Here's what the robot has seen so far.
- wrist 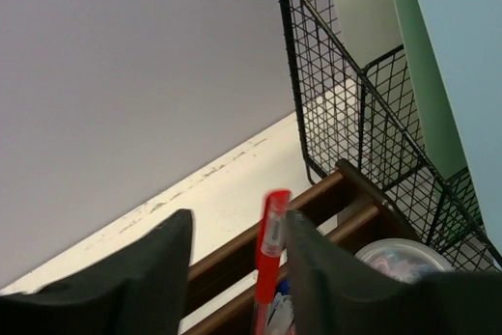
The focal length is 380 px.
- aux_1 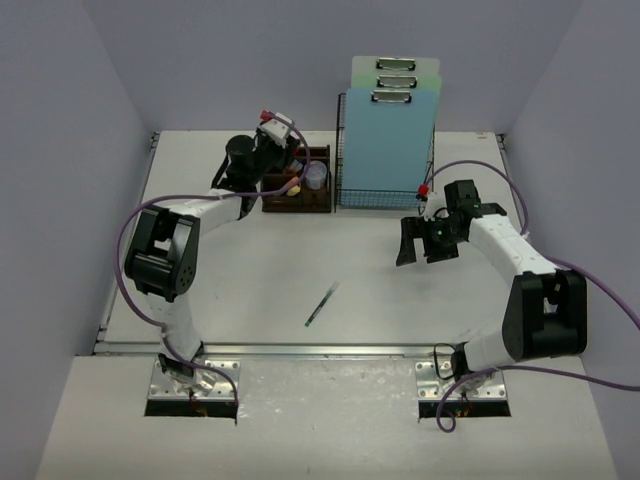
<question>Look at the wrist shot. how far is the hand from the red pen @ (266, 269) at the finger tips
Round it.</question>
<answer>~4 centimeters</answer>
